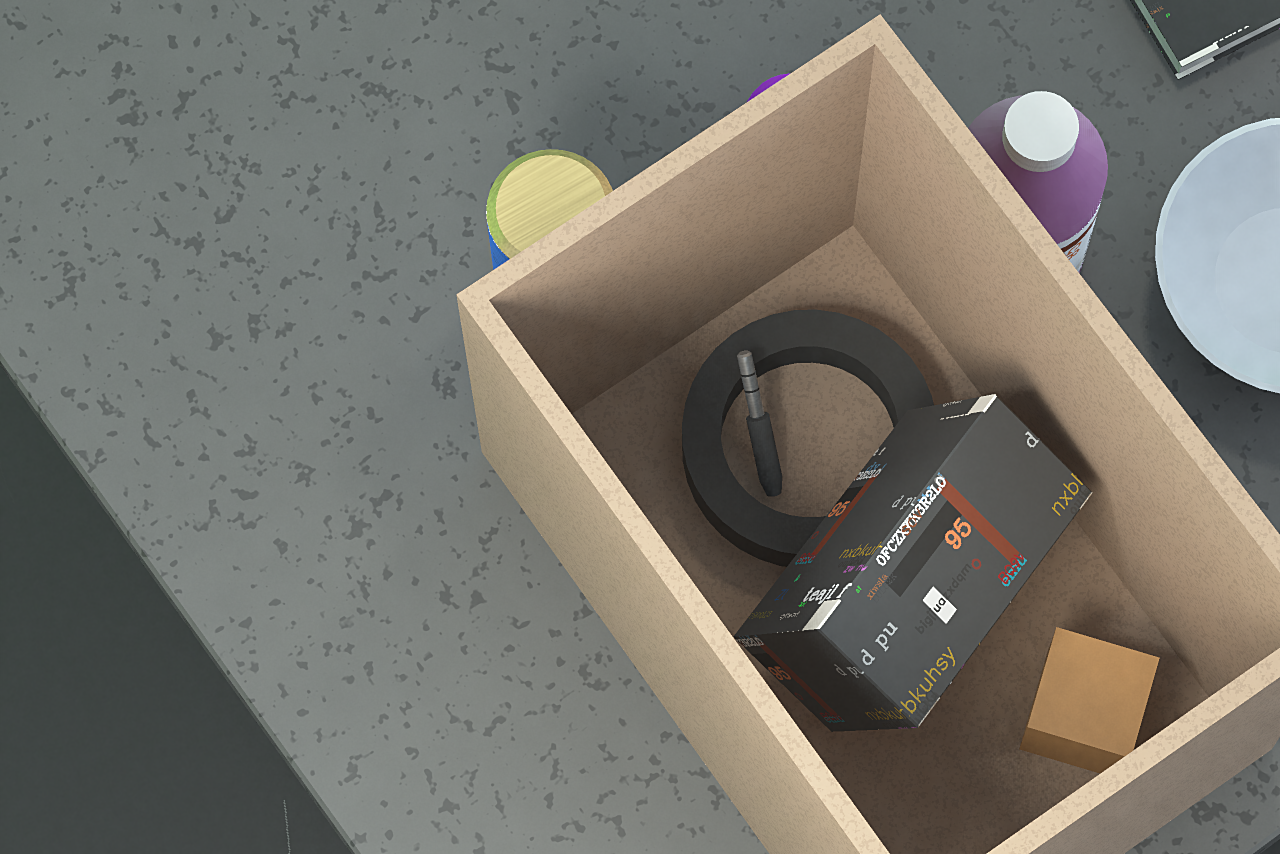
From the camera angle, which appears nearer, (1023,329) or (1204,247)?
(1023,329)

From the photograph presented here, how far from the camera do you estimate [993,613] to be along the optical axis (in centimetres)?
170.7

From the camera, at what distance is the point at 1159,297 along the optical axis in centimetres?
185.7

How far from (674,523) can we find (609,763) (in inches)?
4.25

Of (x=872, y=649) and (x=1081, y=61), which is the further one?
(x=1081, y=61)

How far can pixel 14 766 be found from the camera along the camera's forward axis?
2.476 metres

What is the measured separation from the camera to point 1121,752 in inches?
68.97

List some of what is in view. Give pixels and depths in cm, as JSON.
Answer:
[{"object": "plug", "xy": [760, 429], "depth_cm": 181.1}]

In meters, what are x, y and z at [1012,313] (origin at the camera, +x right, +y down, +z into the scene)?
(0.150, -0.046, 1.714)

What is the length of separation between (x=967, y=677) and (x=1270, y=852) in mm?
700

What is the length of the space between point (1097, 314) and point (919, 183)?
5.05 inches

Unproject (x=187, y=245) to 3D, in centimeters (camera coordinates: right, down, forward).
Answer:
(-19.9, -8.0, 186.7)

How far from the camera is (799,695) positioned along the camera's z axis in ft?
5.726

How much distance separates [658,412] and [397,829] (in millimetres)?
213

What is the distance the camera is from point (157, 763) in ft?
8.122

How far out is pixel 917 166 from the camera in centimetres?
170.9

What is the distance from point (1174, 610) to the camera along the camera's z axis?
1.768 metres
